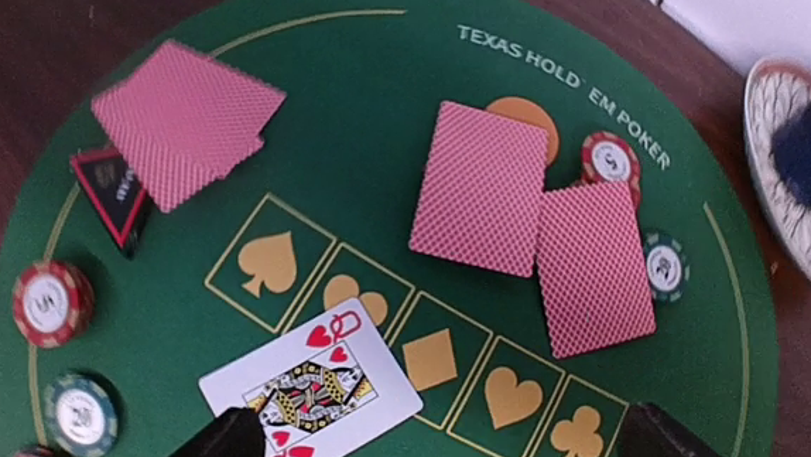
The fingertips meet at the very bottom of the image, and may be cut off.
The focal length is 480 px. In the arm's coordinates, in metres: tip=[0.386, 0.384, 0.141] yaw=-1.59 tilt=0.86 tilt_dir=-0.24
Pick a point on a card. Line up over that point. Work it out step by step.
Card: at (329, 378)
Going straight down, the gripper lands at: (376, 409)
Gap right in the picture ≈ -0.022 m
Gap up in the picture ≈ 0.015 m
Picture right, in the arm's axes = (cos(yaw), sin(yaw)) = (cos(-1.59), sin(-1.59)) = (-0.019, -1.000)
Picture up, in the arm's axes = (-sin(yaw), cos(yaw)) = (1.000, -0.019)
Move = gap right × picture right + gap up × picture up = -0.022 × (-0.019, -1.000) + 0.015 × (1.000, -0.019) = (0.015, 0.022) m
Target = tip + move = (0.386, 0.384) + (0.015, 0.022) = (0.401, 0.406) m
Distance to move = √(0.015² + 0.022²) = 0.027 m
Lined up before moving (within 0.02 m)? 0.027 ≥ 0.02, so no
